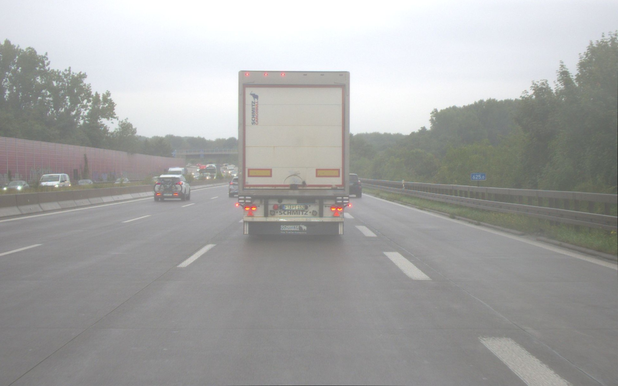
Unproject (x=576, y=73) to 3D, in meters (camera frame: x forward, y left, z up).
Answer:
(42.15, -10.30, 4.39)

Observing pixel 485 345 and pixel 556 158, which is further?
pixel 556 158

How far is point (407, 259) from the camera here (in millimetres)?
20079

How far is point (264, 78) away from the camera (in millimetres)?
24639

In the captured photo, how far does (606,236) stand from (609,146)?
17.7m

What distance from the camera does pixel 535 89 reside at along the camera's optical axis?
51.1 meters

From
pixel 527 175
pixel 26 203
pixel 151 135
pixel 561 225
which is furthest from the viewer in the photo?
pixel 527 175

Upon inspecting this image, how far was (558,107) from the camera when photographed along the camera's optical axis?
49.6m

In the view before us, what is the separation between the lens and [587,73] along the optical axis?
45.7 m

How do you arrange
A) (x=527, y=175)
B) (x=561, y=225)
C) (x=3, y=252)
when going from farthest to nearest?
1. (x=527, y=175)
2. (x=561, y=225)
3. (x=3, y=252)

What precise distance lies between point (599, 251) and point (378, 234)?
7567 millimetres

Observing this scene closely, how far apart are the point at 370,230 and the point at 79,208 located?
19.7 metres

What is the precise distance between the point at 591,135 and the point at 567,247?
1998 cm

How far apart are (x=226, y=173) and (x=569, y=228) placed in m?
8.11

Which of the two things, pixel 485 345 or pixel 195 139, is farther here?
pixel 195 139

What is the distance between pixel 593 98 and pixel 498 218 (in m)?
7.72

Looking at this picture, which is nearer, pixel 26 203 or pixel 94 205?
pixel 26 203

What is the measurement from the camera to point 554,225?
2931cm

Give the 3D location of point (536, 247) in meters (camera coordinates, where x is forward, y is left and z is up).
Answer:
(23.91, -4.98, -1.25)

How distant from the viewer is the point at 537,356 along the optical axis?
9350 mm

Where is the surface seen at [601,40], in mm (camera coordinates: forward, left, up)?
(42332, -11310, 5684)

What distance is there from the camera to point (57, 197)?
153 feet

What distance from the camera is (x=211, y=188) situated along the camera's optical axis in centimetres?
2465
